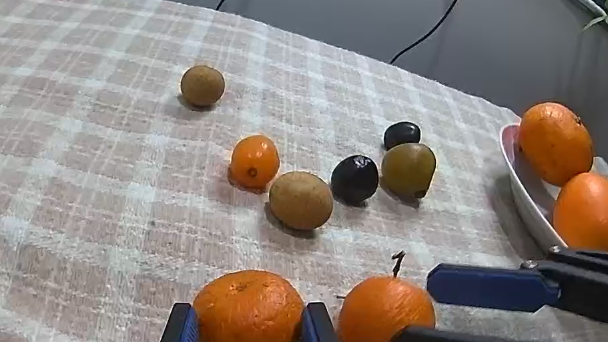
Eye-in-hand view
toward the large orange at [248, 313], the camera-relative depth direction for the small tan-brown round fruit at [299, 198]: closer
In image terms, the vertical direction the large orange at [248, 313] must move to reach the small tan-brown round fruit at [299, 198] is up.
